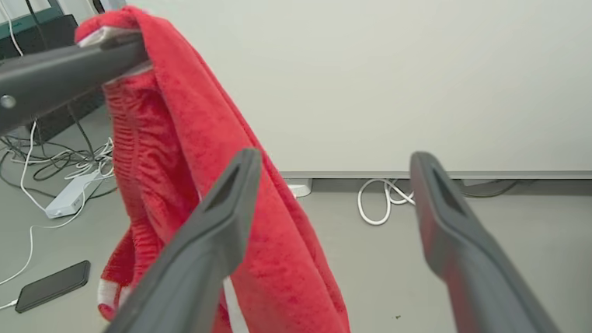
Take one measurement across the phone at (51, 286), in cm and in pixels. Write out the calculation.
True size: about 16.9 cm
Edge pixels: (17, 301), (90, 270)
Size in pixels = sqrt((90 - 17)^2 + (301 - 270)^2) = 79 px
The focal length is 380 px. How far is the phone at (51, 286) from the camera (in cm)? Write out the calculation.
Depth = focal length * true size / size in pixels = 380 * 16.9 / 79 = 81.3 cm
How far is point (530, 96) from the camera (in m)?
0.660
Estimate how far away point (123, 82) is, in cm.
15.7
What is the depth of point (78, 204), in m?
1.134
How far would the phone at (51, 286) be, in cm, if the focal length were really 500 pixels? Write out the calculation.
Depth = focal length * true size / size in pixels = 500 * 16.9 / 79 = 107.0 cm
